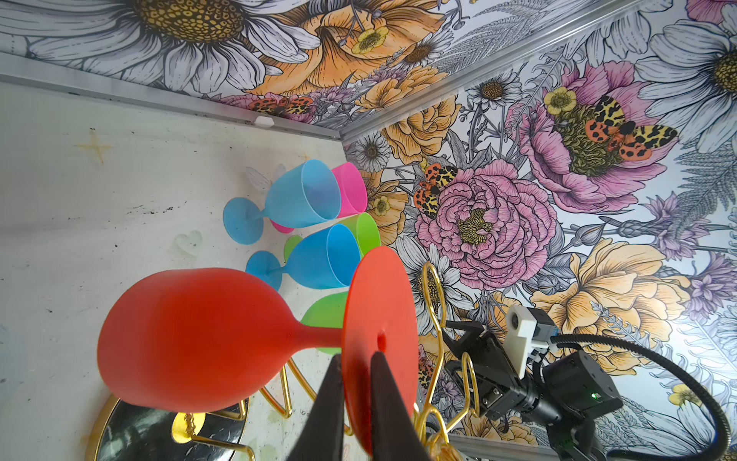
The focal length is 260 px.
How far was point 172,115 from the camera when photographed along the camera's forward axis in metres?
0.368

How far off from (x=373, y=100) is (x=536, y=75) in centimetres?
39.6

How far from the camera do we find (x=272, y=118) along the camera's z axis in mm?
569

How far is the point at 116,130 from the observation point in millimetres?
305

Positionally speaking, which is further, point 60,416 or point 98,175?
point 98,175

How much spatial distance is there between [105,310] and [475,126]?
2.597 ft

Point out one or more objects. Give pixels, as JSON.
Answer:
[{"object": "red plastic wine glass", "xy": [200, 339]}]

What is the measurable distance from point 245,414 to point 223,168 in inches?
13.06

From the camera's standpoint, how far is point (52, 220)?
0.806ft

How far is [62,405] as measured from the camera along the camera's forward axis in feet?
0.743

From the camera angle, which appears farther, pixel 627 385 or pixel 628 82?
pixel 627 385

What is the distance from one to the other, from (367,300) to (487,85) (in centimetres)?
75.2

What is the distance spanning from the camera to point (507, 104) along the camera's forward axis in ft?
2.171

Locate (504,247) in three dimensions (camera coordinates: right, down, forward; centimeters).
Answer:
(40.6, 6.7, 72.1)

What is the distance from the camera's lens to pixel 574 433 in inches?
13.57

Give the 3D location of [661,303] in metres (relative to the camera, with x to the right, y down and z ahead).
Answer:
(0.700, 0.176, 0.600)

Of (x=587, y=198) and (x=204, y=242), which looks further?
(x=587, y=198)

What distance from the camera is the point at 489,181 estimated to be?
0.709 metres
